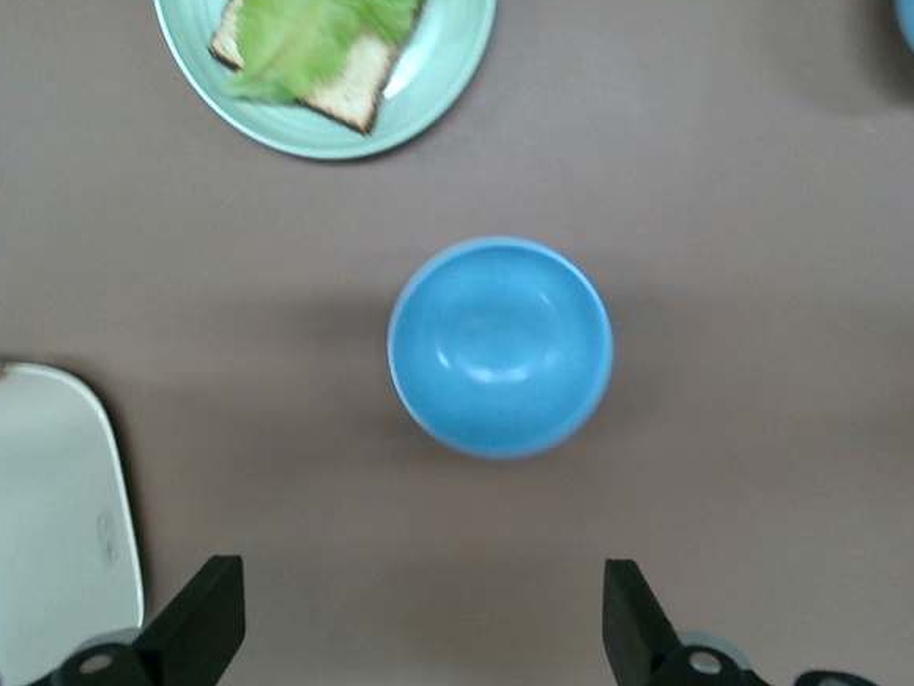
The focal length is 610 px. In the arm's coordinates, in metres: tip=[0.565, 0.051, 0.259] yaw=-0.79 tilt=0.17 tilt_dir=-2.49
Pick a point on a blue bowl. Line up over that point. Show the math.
Blue bowl: pixel (500, 343)
Spot straight below the gripper: (456, 341)
Gap right in the picture ≈ 0.028 m
Gap up in the picture ≈ -0.003 m
Picture right, in the arm's axes = (cos(yaw), sin(yaw)) = (cos(-0.79), sin(-0.79)) = (0.704, -0.710)
Picture up, in the arm's axes = (-sin(yaw), cos(yaw)) = (0.710, 0.704)
Move = gap right · picture right + gap up · picture up = 0.028 · (0.704, -0.710) + (-0.003) · (0.710, 0.704) = (0.018, -0.022) m
Target = tip + move = (0.565, 0.051) + (0.018, -0.022) = (0.583, 0.029) m
Length of the move = √(0.018² + (-0.022)²) = 0.028 m
Lined up before moving (within 0.02 m)? 0.028 ≥ 0.02, so no
